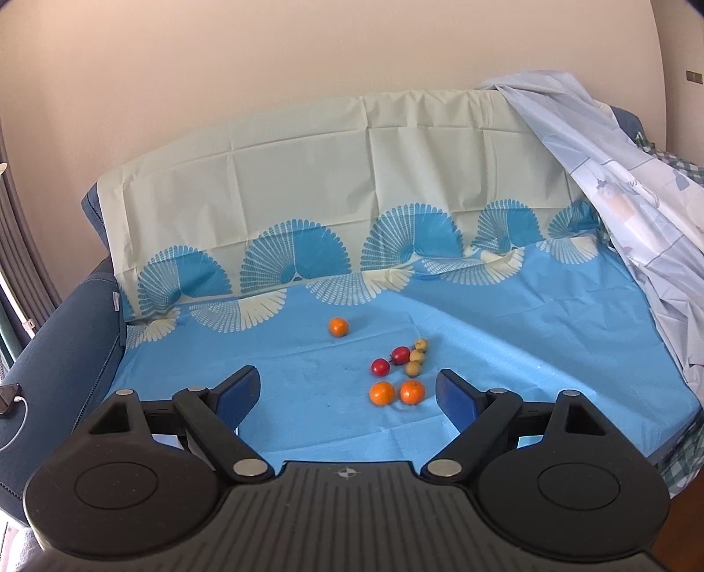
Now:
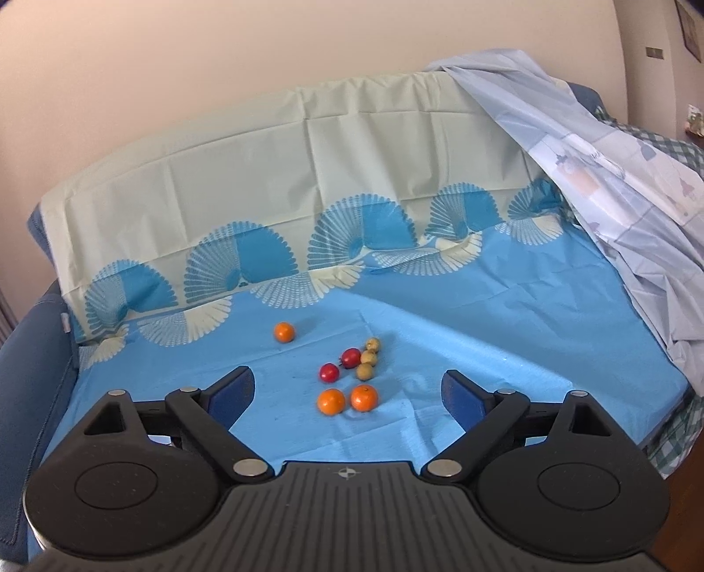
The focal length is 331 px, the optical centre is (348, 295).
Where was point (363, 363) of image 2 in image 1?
[412, 361]
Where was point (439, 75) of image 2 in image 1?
[492, 94]
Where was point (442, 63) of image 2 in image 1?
[495, 81]
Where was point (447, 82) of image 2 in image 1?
[500, 101]
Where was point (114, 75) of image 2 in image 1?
[177, 66]
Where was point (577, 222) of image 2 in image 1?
[611, 245]
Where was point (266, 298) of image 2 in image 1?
[320, 294]
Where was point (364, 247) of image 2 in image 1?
[414, 254]
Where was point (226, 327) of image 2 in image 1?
[280, 318]
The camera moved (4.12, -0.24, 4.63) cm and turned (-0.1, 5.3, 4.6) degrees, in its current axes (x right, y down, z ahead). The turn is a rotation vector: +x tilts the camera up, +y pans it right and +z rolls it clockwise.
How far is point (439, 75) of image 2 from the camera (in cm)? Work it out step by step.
In image 1: (492, 94)
Lens distortion: too large to triangulate
Depth ≈ 68.7 cm
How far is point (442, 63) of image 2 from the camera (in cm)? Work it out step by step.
In image 1: (495, 81)
Lens distortion: too large to triangulate
Depth ≈ 72.2 cm
